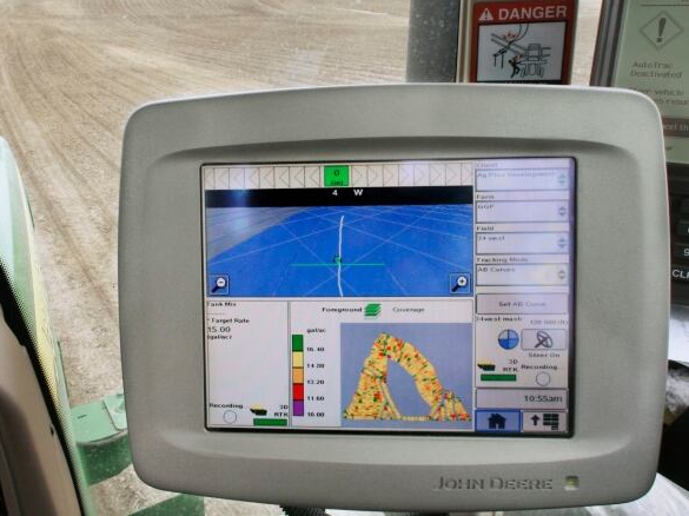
Q1. depth from camera for the blue guidance screen located at (x=389, y=296)
A1. Along the camera's viewing axis, the blue guidance screen located at (x=389, y=296) is 0.722 m out.

Q2. Estimate depth: the point at (x=136, y=381).
A2. The depth of the point at (x=136, y=381) is 0.731 m.

Q3. How far apart, point to point, are the point at (x=159, y=130) and the blue guidance screen located at (x=389, y=296)?
A3. Between the point at (x=159, y=130) and the blue guidance screen located at (x=389, y=296), the distance is 0.170 m.

Q4. What's the straight distance from the point at (x=137, y=293) over to the point at (x=136, y=381)?
A4. Between the point at (x=137, y=293) and the point at (x=136, y=381), the distance is 0.054 m.

